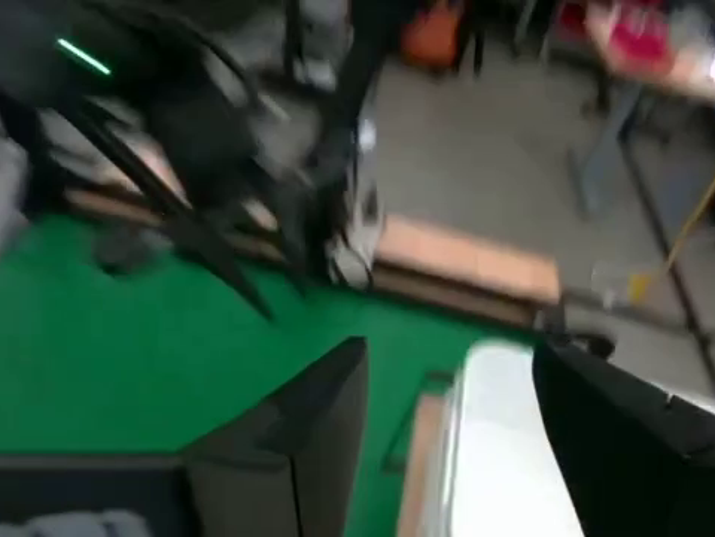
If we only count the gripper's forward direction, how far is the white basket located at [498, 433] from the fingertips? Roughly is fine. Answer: 8 inches ahead.
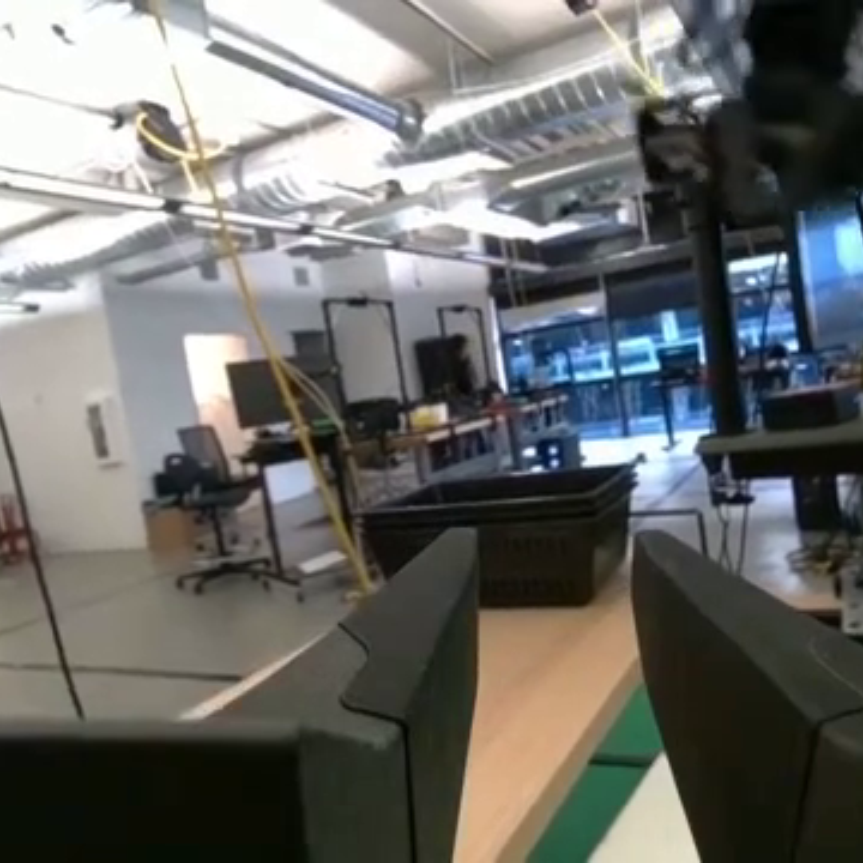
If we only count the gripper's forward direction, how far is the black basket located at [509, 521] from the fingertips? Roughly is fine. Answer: 12 inches ahead.
